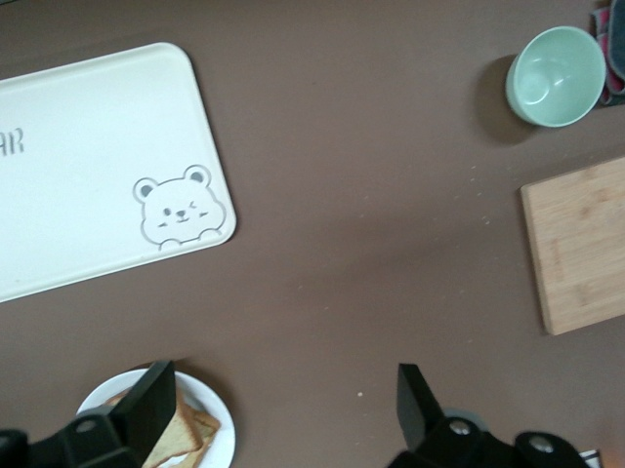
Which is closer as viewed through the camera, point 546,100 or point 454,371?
point 546,100

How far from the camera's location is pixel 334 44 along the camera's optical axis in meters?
0.501

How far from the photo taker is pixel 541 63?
503mm

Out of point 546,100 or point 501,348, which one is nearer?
point 546,100

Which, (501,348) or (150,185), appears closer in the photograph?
(150,185)

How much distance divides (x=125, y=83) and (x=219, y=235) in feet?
0.758

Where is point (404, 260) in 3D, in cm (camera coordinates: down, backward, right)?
(3.7, -55.5, 13.2)

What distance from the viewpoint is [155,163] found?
0.506 meters

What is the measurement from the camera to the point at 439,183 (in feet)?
1.774

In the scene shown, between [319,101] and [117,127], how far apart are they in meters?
0.270

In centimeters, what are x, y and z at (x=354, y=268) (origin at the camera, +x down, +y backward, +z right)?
(4.8, -55.2, 5.8)

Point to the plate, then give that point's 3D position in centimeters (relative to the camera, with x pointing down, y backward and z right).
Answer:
(224,439), at (30.3, -55.8, -13.5)

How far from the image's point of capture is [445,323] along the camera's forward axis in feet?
1.889

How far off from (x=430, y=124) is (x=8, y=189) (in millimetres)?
577

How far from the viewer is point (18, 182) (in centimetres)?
49.7

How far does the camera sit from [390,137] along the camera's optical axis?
1.723 ft

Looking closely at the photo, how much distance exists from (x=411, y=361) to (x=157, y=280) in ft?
1.304

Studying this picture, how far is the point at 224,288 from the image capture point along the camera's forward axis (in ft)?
1.781
